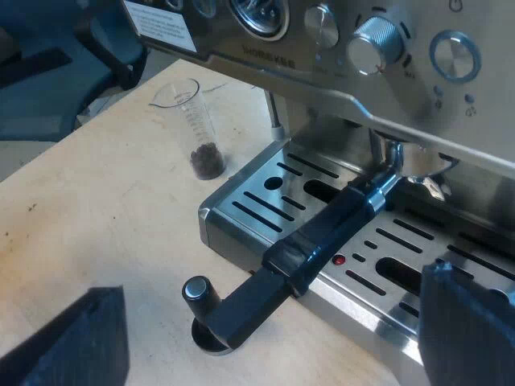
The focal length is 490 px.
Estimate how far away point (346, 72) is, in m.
0.222
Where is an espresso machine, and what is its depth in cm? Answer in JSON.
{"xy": [383, 181], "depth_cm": 30.3}
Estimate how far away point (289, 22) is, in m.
0.229
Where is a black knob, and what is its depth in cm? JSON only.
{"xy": [201, 297], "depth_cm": 39.2}
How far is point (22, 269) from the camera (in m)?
0.566
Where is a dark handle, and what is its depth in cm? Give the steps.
Position in the image: (247, 307)
Opposite edges: (217, 337), (279, 274)
Apparent size = sqrt((279 - 217)**2 + (337 - 274)**2) = 88 px
True size ~ 4.8 cm
Distance = focal length * true size / apparent size = 490 * 4.8 / 88 = 26.7 cm
